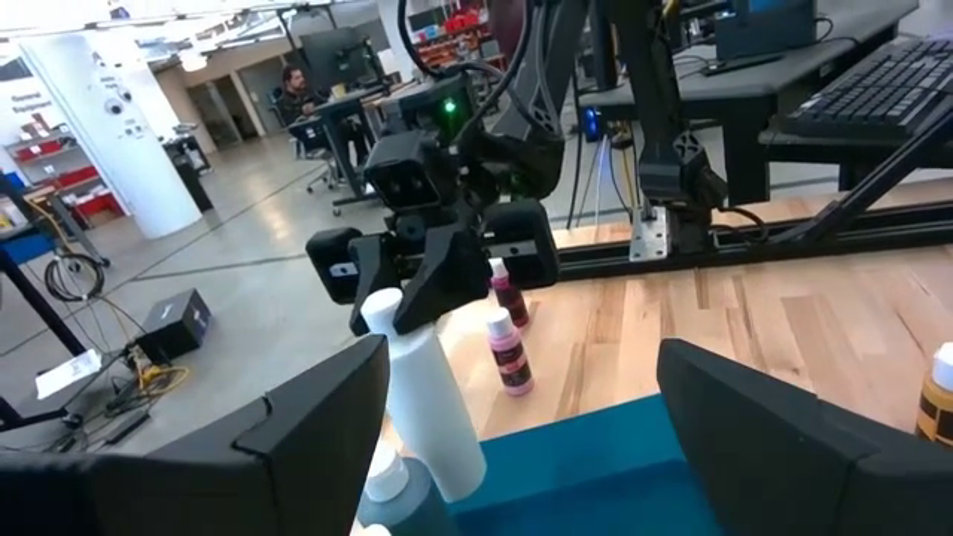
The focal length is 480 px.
(1) How far must the arm move sideways so the gripper is aligned with the white bottle at x=428, y=414?
Options: right: 45 mm | left: 45 mm
Solution: left: 45 mm
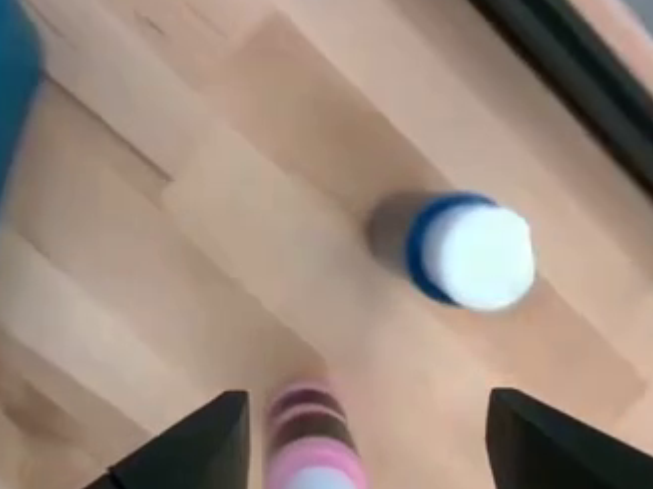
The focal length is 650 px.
(2) How far must the arm move sideways so the gripper is aligned with the white cap at x=478, y=248?
Options: left: 29 mm | right: 29 mm
Solution: right: 29 mm
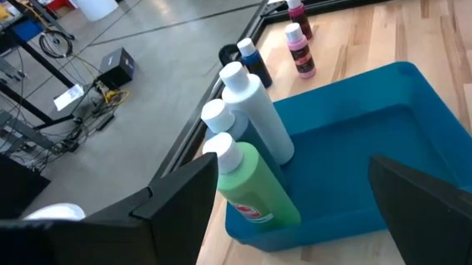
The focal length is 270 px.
(3) How far must the arm move sideways so the gripper is aligned with the tall white bottle at x=245, y=97?
Options: right: 37 mm | left: 37 mm
Solution: left: 37 mm
